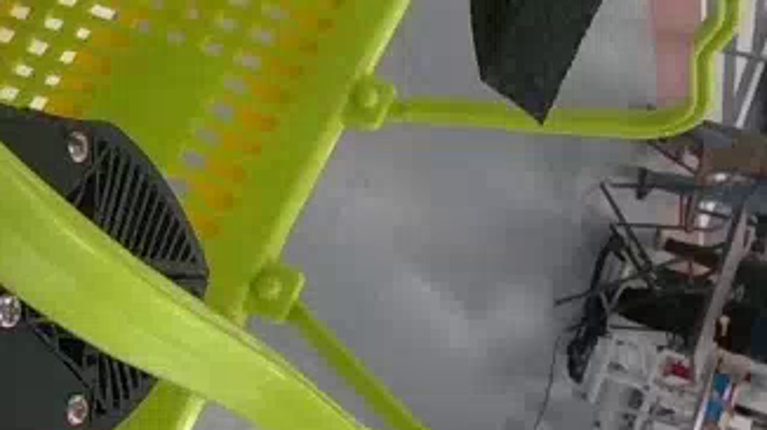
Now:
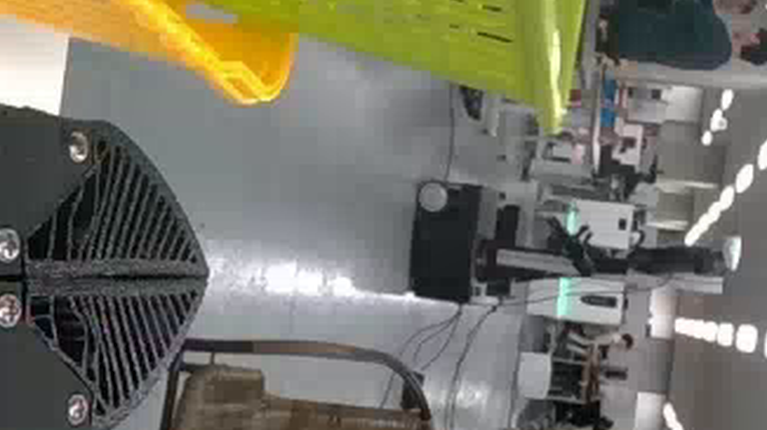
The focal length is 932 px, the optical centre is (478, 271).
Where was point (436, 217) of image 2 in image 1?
out of view
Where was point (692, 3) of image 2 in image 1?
out of view
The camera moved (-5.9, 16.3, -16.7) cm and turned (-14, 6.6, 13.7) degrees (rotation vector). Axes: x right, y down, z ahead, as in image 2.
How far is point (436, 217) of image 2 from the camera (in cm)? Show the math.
Match in image 1: out of view, so can't triangulate
Depth by eye ≈ 453.3 cm
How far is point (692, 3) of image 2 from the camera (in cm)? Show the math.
Match in image 1: out of view, so can't triangulate
Depth by eye ≈ 557.6 cm
